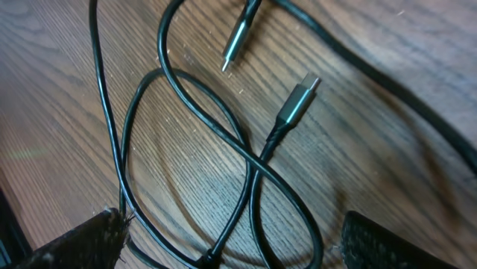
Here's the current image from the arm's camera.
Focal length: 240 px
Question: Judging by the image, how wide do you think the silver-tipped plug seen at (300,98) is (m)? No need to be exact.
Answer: roughly 0.01 m

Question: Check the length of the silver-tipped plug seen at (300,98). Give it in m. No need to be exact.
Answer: Looks like 0.03 m.

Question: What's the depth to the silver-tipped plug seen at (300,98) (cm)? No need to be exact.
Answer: Looks like 13 cm.

